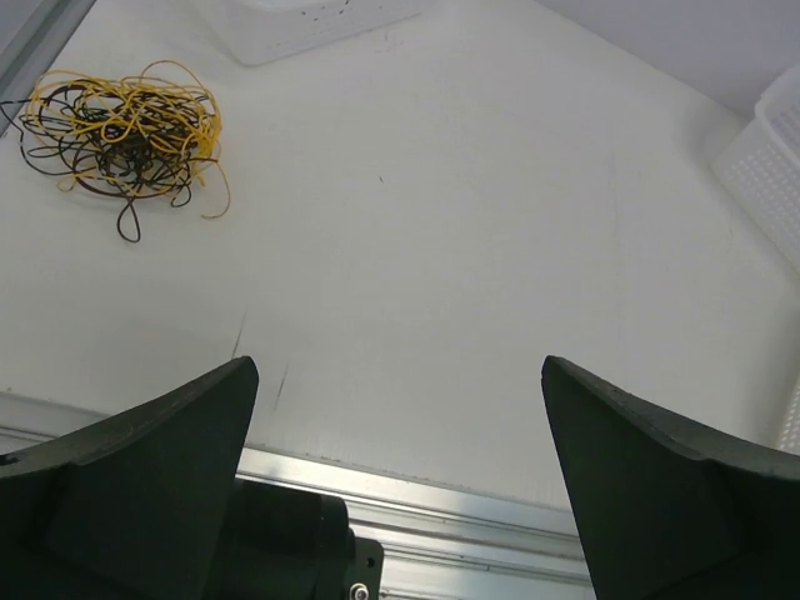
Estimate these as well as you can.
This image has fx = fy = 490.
Operator: What's the lateral misalignment of the white perforated basket @ 263,30 relative to the jaws in centimeters?
Robot: 10.3 to the left
Operator: would 70cm of forward travel leave the gripper short of the white perforated basket @ 263,30
Reply YES or NO.
Robot: NO
